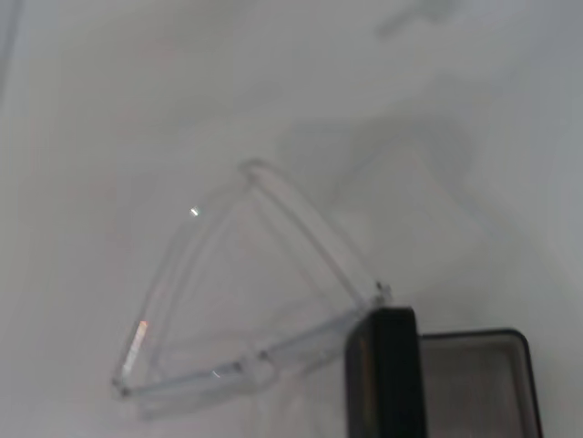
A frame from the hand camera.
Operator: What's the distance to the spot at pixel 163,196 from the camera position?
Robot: 403 millimeters
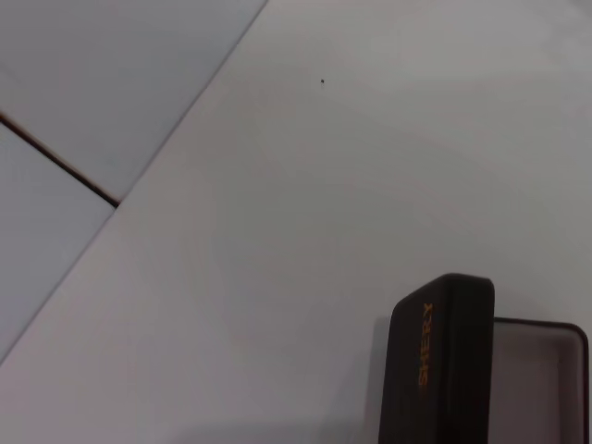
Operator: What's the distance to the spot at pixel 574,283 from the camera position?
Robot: 374 millimeters
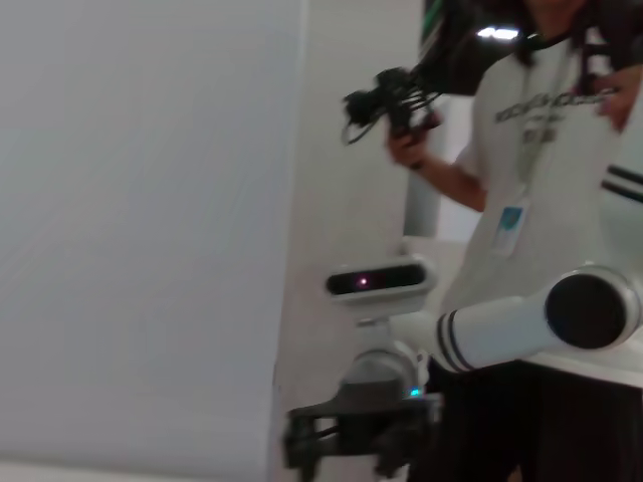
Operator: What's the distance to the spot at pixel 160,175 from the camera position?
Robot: 778 millimeters
